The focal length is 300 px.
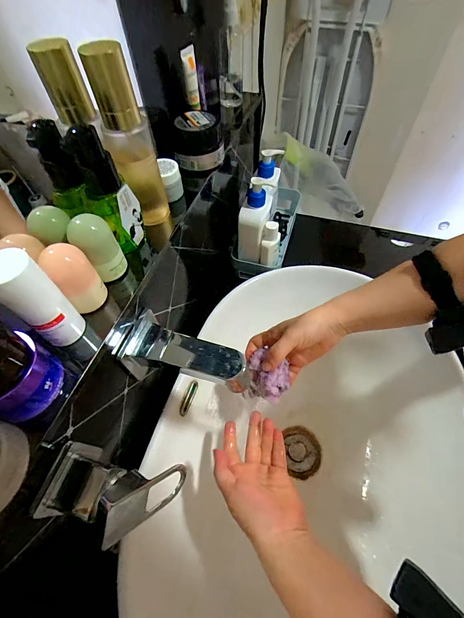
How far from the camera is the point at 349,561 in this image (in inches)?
15.55

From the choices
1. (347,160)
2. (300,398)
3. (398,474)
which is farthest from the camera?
(347,160)

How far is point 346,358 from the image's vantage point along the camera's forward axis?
1.762 feet

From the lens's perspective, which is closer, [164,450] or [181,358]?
[181,358]

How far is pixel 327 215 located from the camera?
101.9 cm

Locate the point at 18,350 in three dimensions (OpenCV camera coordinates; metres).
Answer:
(-0.146, 0.028, 0.203)

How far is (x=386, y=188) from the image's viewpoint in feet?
5.340

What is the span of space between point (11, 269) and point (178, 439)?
12.66 inches

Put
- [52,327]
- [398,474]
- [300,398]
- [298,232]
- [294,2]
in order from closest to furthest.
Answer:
[52,327]
[398,474]
[300,398]
[298,232]
[294,2]

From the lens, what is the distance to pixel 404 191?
1662mm

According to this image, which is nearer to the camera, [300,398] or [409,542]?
[409,542]

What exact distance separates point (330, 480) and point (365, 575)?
114 mm

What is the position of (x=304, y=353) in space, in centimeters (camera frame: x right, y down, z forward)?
(10.4, 6.4, 42.6)

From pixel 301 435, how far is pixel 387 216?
5.280ft

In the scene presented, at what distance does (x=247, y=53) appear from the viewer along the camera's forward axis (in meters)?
0.755

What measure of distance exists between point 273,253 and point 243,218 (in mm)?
88

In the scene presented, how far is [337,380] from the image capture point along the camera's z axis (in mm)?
539

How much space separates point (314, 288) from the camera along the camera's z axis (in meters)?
0.538

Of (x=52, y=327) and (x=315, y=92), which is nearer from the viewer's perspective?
(x=52, y=327)

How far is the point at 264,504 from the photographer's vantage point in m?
0.320

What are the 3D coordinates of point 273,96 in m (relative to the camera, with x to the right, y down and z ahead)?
(0.151, -0.776, 1.083)

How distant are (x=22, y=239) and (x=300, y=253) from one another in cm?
65.7

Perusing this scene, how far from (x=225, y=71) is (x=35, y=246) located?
456 millimetres
